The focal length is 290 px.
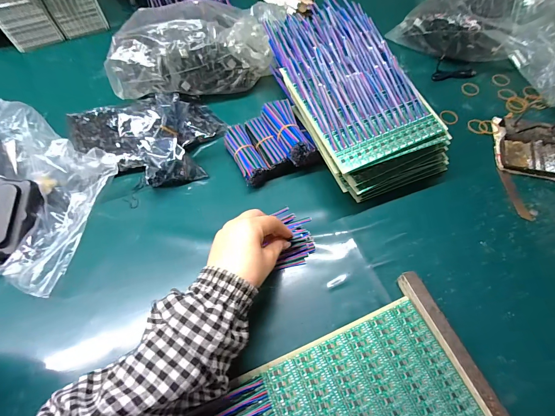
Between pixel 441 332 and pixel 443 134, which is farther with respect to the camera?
pixel 443 134

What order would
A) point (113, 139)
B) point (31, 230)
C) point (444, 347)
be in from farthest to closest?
point (113, 139) > point (31, 230) > point (444, 347)

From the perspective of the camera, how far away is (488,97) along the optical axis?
2.147ft

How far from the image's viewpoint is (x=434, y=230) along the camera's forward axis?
41.8 cm

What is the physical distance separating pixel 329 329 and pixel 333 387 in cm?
6.2

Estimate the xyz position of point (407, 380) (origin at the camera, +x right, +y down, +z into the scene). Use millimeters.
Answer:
(141, 187, 298)

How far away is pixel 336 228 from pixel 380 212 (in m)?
0.075

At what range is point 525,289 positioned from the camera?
36.6 centimetres

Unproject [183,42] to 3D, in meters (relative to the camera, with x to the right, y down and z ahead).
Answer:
(-0.149, -0.262, 0.493)

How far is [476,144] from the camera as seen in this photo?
496mm

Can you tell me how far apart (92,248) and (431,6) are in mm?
754

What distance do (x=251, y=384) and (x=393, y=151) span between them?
0.334m

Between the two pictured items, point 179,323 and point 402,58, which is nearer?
point 179,323

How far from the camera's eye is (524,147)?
0.473m

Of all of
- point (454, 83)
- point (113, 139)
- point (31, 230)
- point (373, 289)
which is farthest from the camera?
point (454, 83)

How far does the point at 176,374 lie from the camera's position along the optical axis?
23.5 centimetres

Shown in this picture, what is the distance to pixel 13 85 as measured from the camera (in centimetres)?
62.2

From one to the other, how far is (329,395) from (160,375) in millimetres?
173

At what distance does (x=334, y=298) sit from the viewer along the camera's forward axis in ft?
1.190

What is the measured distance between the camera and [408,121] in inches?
15.88

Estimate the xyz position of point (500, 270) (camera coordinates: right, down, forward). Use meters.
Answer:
(0.306, 0.085, 0.377)

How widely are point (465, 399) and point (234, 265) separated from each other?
0.911 feet

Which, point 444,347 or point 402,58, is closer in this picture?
point 444,347
